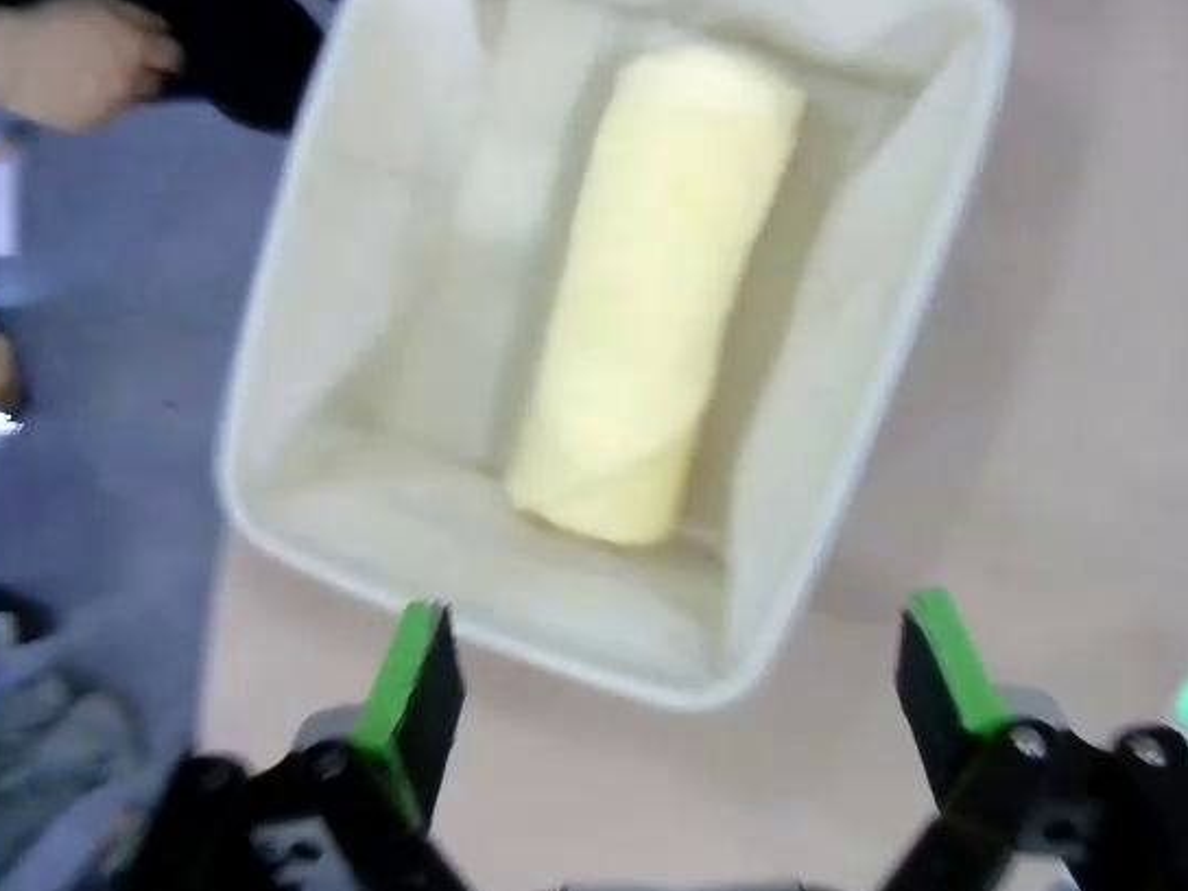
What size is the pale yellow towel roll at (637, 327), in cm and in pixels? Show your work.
True size: about 21.6 cm
Endpoints: (575, 532), (721, 51)
Size in pixels = sqrt((721 - 575)^2 + (532 - 51)^2) = 503 px
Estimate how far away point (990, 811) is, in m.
0.08
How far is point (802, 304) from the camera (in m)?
0.37
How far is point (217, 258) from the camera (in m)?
1.22
